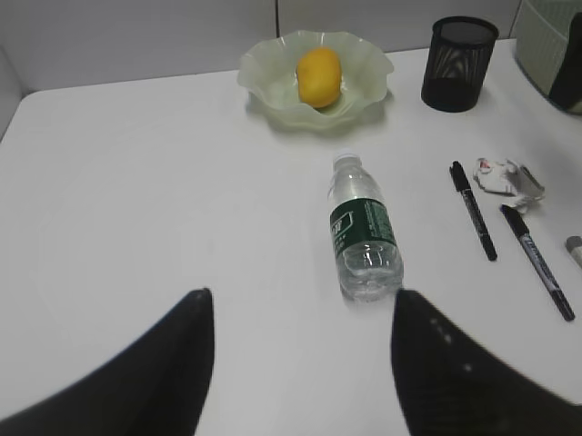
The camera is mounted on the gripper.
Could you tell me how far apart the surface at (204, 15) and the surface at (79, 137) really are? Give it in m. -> 0.249
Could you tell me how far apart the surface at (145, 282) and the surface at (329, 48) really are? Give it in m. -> 0.438
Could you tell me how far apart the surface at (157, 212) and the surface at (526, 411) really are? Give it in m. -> 0.483
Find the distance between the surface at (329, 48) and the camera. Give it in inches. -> 26.7
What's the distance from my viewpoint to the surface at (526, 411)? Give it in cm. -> 6.7
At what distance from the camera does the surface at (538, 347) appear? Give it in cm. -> 38.7
